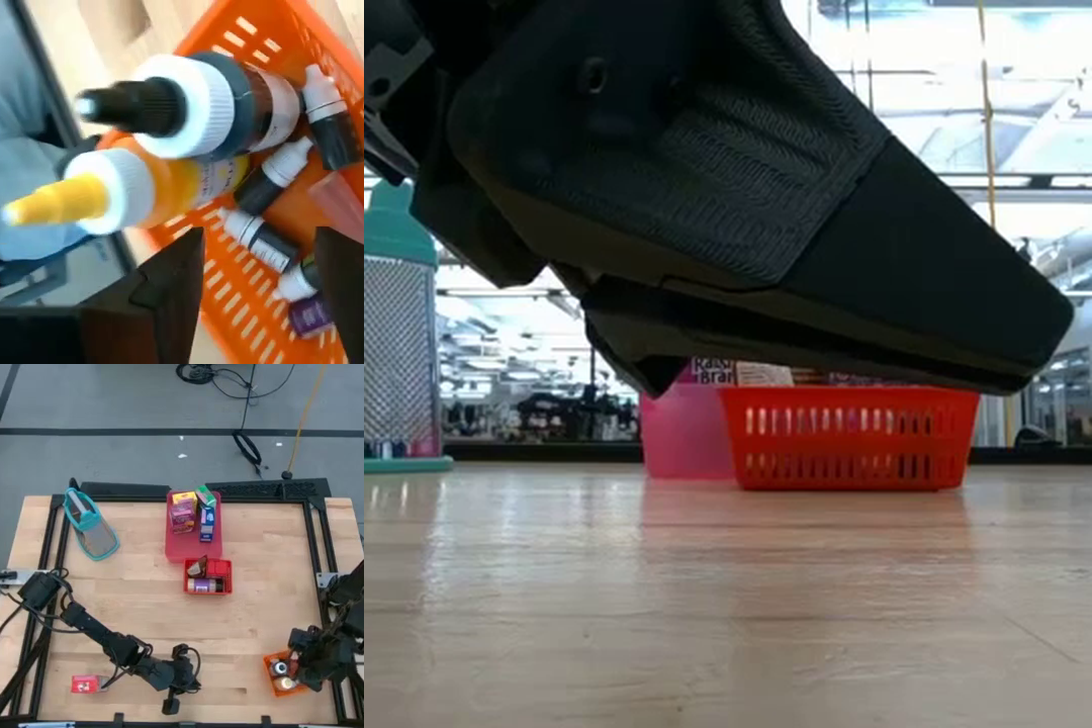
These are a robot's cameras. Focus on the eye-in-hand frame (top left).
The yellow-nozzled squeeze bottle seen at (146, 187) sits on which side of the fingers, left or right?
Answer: Pretty sure it's left.
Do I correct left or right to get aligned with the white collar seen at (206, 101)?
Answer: Going by the photo, left.
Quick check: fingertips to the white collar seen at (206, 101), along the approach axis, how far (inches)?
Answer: About 0.3 inches, forward only.
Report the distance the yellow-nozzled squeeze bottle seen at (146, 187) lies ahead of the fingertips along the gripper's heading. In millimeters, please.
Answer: Something like 7 millimeters.
